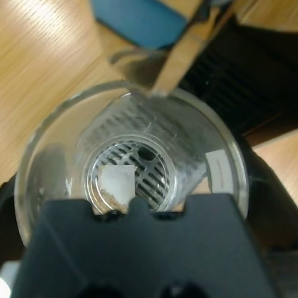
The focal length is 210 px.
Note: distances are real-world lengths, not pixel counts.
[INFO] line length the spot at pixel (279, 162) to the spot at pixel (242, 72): 14.2 centimetres
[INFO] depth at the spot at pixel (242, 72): 6.9 centimetres
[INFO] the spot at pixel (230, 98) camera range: 8.3 centimetres
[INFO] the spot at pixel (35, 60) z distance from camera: 19.3 centimetres
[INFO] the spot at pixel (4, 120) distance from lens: 18.1 centimetres
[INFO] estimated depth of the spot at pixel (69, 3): 20.7 centimetres
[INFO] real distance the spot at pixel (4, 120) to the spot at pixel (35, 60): 6.3 centimetres
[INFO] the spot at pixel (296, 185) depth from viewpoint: 17.8 centimetres
